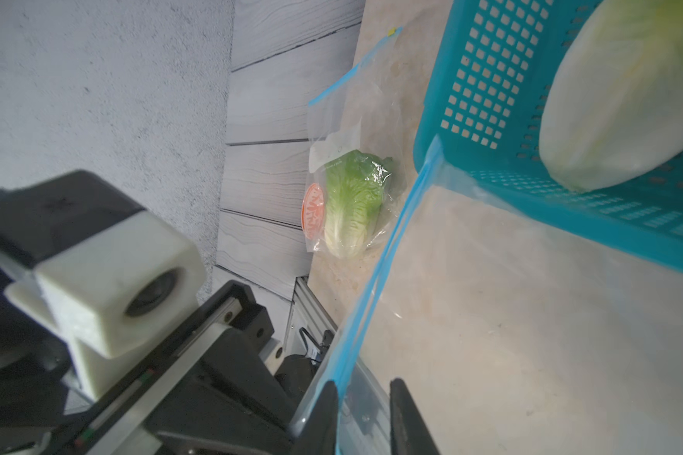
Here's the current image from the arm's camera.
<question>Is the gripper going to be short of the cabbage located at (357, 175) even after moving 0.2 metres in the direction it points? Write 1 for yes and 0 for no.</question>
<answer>1</answer>
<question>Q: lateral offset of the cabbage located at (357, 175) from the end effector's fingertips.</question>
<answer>Left: 1.7 centimetres</answer>
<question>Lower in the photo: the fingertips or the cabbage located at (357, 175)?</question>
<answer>The fingertips</answer>
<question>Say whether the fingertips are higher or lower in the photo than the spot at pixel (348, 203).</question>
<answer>Lower</answer>
